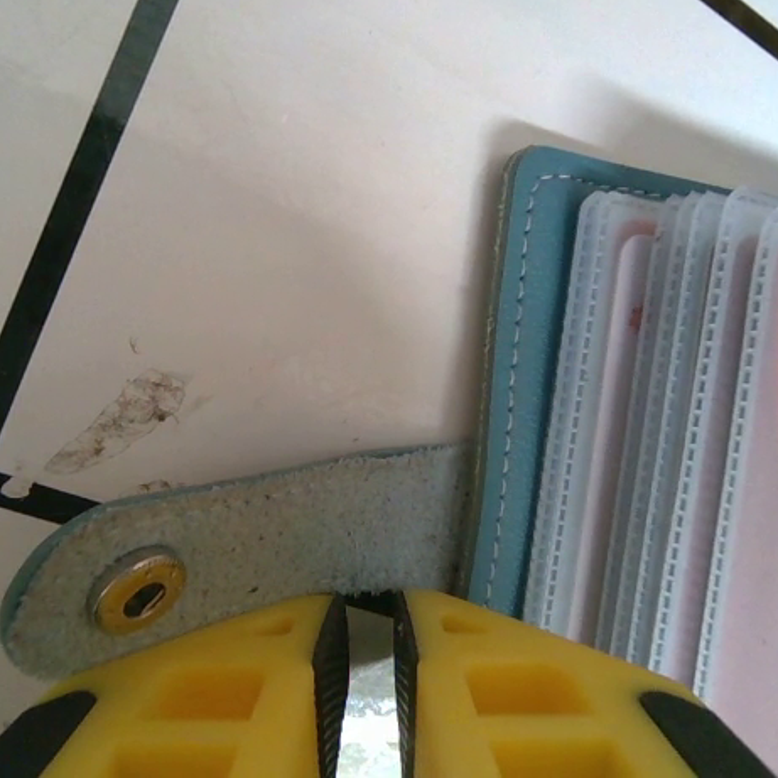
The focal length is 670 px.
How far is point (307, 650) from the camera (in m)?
0.07
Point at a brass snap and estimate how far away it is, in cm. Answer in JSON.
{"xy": [139, 589], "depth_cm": 8.0}
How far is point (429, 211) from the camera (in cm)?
8.9
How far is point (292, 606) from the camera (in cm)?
8.3
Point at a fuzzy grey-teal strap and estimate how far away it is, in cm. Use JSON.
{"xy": [277, 534], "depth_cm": 8.5}
